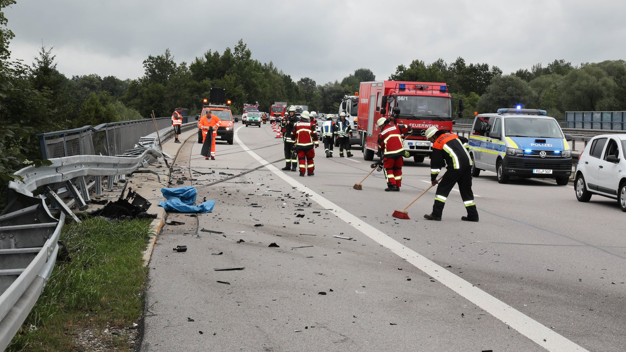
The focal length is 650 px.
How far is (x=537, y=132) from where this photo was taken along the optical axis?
60.4 feet

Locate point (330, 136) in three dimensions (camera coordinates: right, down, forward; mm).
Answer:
(772, -1726, 28243)

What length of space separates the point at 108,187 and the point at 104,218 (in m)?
4.50

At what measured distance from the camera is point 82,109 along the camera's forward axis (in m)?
63.2

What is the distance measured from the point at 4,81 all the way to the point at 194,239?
13.4ft

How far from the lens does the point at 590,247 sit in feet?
28.2

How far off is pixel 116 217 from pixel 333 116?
84.4 feet

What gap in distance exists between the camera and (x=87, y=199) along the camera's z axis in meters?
10.6

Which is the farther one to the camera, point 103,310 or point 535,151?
point 535,151

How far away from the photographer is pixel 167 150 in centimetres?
2740

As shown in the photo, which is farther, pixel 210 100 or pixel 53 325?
pixel 210 100

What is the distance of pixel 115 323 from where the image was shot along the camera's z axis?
195 inches

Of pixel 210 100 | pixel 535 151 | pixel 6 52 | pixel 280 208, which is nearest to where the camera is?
pixel 6 52

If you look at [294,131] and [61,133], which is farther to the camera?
[294,131]

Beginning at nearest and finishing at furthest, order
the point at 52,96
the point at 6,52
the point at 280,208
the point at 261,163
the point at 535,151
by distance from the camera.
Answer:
the point at 6,52 < the point at 280,208 < the point at 535,151 < the point at 261,163 < the point at 52,96

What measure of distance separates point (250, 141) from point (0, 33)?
3524cm

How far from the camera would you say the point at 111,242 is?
7697mm

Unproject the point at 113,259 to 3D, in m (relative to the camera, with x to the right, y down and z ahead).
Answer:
(-2.09, 0.87, 6.86)

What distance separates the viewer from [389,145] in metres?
15.4

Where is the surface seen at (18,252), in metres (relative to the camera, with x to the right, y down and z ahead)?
(-2.18, 0.56, 4.83)

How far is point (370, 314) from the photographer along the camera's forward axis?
17.5 ft

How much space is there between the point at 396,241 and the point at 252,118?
6313 cm

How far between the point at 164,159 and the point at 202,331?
16315 millimetres
